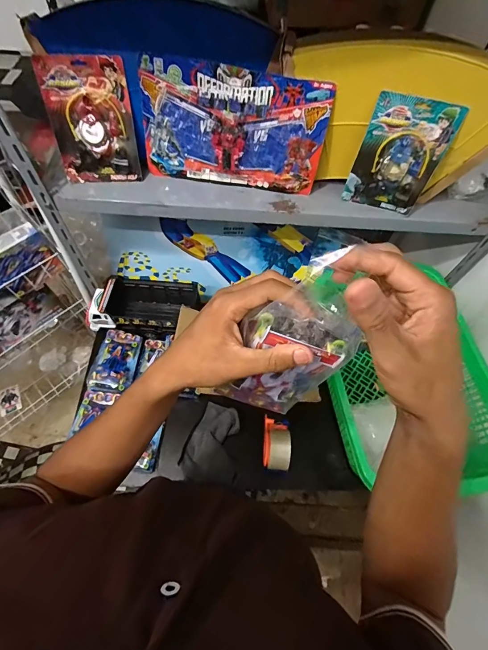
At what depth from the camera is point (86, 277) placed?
0.914m

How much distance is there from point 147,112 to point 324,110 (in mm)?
331

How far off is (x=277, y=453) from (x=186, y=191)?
0.627 metres

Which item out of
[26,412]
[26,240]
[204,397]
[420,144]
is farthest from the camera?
[26,412]

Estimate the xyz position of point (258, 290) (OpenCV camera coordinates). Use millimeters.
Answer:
(13, -30, 289)

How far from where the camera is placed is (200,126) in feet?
2.143

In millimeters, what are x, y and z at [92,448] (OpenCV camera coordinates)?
(-163, 133, 363)

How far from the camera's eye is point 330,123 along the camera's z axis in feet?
2.038

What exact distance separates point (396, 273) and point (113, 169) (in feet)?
2.162

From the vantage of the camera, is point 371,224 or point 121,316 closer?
point 371,224

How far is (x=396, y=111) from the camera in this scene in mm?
583

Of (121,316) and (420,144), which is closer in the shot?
(420,144)

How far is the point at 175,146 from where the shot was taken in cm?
68.2

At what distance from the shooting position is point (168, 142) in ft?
2.220

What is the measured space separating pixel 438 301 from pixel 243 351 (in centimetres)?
15.2

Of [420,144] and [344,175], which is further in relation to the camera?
[344,175]

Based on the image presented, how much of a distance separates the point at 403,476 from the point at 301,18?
60.45 inches

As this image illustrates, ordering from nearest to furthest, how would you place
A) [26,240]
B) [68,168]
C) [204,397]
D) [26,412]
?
[68,168] < [26,240] < [204,397] < [26,412]

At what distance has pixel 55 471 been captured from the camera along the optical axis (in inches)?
14.50

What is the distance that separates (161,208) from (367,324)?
590 millimetres

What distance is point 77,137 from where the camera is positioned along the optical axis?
64.9 centimetres

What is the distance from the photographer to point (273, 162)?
0.664 meters

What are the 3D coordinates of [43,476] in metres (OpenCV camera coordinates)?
(-0.219, 0.166, 0.370)
